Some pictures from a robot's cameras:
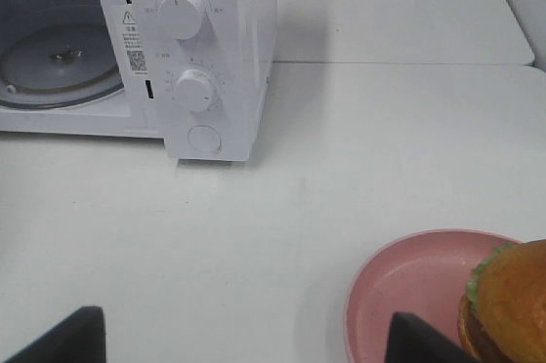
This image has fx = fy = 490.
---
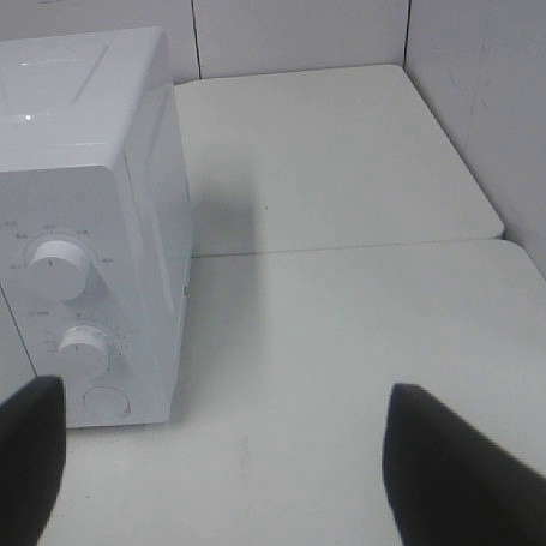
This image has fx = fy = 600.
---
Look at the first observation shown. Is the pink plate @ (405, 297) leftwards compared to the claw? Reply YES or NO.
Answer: NO.
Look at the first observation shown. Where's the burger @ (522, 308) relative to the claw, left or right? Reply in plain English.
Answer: Right.
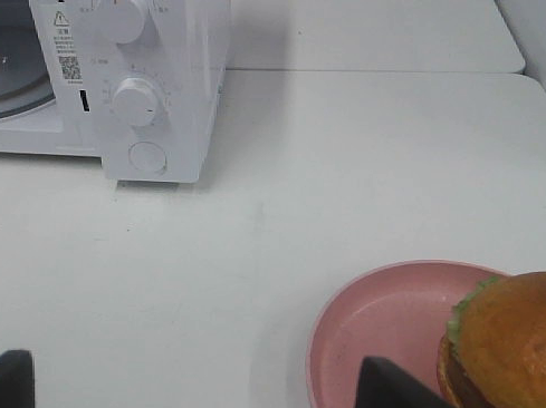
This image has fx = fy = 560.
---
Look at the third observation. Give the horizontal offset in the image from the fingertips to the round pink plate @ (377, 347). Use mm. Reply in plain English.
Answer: 133mm right to line up with the round pink plate @ (377, 347).
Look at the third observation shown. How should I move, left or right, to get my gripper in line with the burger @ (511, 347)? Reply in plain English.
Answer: Pretty sure it's right.
